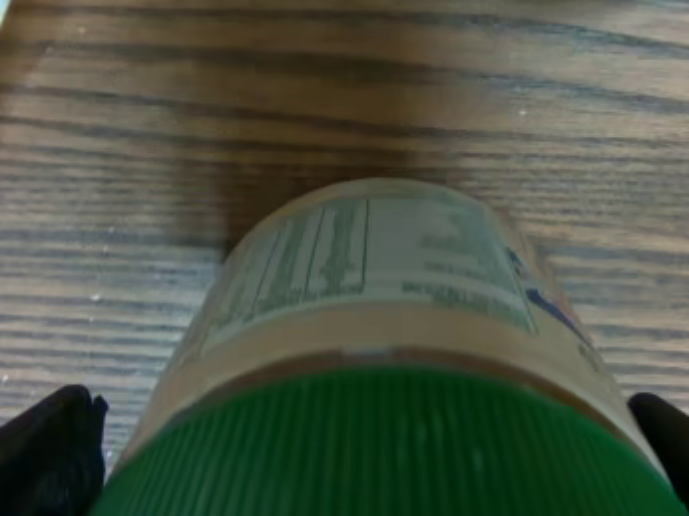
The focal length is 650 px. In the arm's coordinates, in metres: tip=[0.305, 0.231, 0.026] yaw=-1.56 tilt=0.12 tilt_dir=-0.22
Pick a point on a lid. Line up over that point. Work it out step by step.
Lid: at (393, 457)
Where the gripper would land: (372, 313)
Offset right in the image ≈ 0.001 m
Offset up in the image ≈ 0.022 m (measured in the arm's xy plane; from this camera angle, the point appears below the landing spot)
Image right, in the arm's axes = (cos(yaw), sin(yaw)) = (cos(-1.56), sin(-1.56)) = (0.011, -1.000)
Image up, in the arm's axes = (-sin(yaw), cos(yaw)) = (1.000, 0.011)
Move = offset right · image right + offset up · image up = 0.001 · (0.011, -1.000) + 0.022 · (1.000, 0.011) = (0.022, -0.001) m
Target = tip + move = (0.305, 0.231) + (0.022, -0.001) = (0.327, 0.230) m
Length of the move = √(0.022² + (-0.001)²) = 0.022 m
Lined up before the move (within 0.02 m)? 0.022 ≥ 0.02, so no
